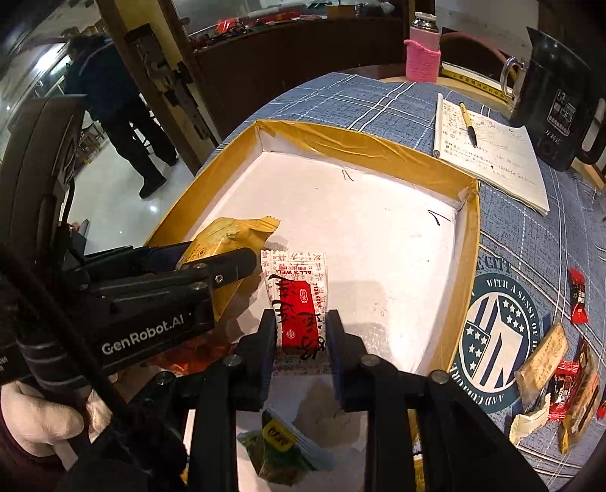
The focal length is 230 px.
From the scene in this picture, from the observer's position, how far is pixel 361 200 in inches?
7.75

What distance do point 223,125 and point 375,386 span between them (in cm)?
128.9

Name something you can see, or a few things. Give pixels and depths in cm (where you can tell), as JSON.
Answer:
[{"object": "round printed emblem", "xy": [496, 337]}, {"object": "green snack packet", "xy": [280, 454], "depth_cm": 9.2}, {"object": "pen", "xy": [468, 123], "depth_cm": 22.9}, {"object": "white notepad", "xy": [492, 151]}]

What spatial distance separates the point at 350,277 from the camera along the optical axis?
16.8cm

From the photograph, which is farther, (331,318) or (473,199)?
(473,199)

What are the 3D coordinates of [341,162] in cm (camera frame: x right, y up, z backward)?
(4.0, 9.1, -21.4)

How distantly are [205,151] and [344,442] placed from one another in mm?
1362

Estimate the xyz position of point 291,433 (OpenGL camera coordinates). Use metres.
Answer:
(-0.005, -0.098, -0.101)

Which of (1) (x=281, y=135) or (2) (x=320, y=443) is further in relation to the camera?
(1) (x=281, y=135)

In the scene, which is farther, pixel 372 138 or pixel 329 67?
pixel 329 67

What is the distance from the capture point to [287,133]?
0.214 m

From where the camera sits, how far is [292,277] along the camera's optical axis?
0.420ft

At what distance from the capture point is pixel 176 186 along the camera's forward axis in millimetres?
1459

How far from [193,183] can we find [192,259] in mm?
88

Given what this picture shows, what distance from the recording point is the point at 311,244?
185mm

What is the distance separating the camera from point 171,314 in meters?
0.073

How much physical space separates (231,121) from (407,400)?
1297mm

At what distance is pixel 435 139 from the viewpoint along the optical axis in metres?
0.208
